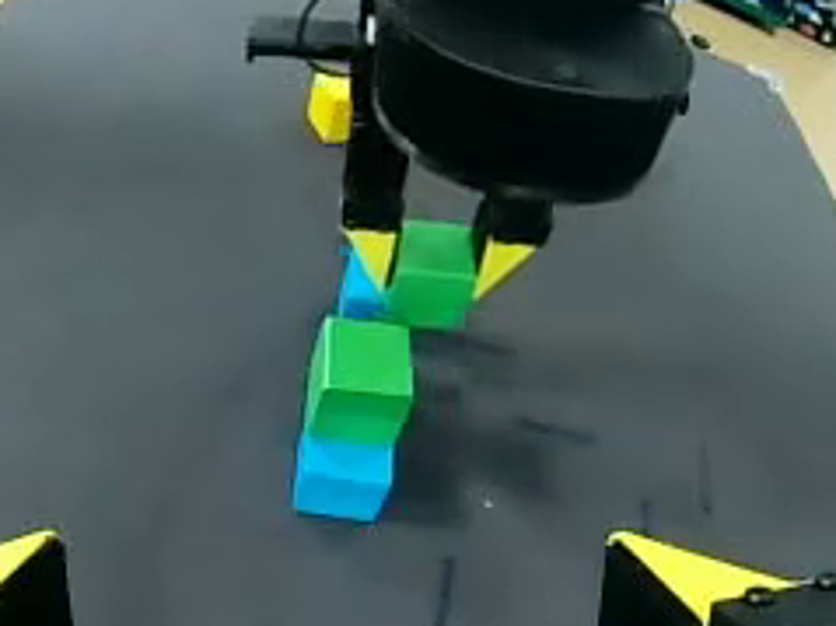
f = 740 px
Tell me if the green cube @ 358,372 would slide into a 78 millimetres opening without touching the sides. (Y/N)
Y
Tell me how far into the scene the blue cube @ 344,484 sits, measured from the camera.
244 millimetres
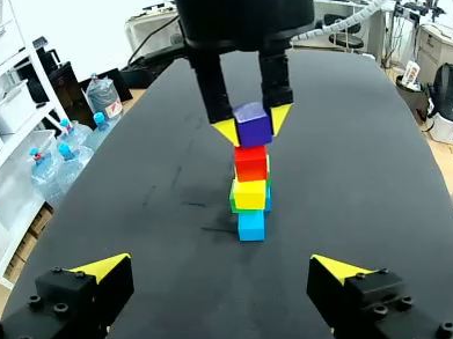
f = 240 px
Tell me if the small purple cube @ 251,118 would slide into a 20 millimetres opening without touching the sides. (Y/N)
N
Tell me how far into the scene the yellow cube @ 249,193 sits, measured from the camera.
241 millimetres
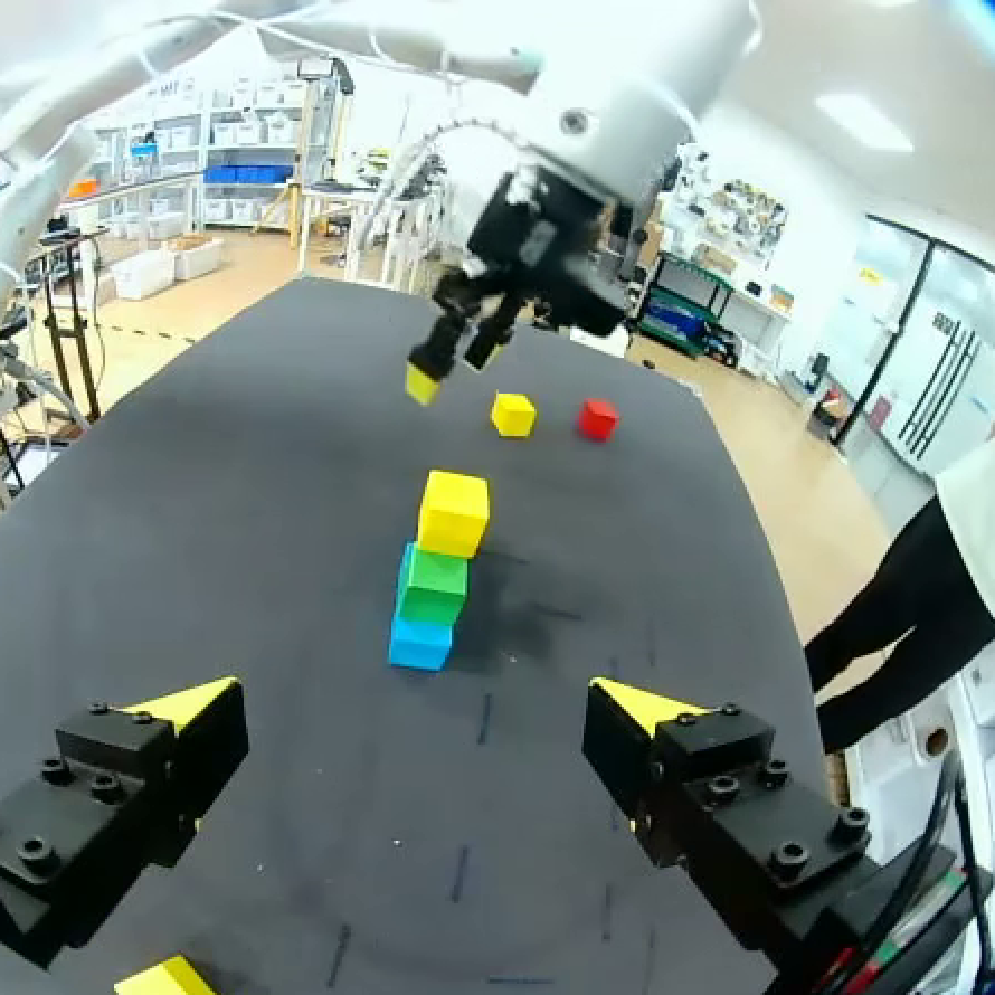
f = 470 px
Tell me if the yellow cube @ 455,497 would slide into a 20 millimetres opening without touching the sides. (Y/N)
N
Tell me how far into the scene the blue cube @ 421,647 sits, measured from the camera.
245 millimetres
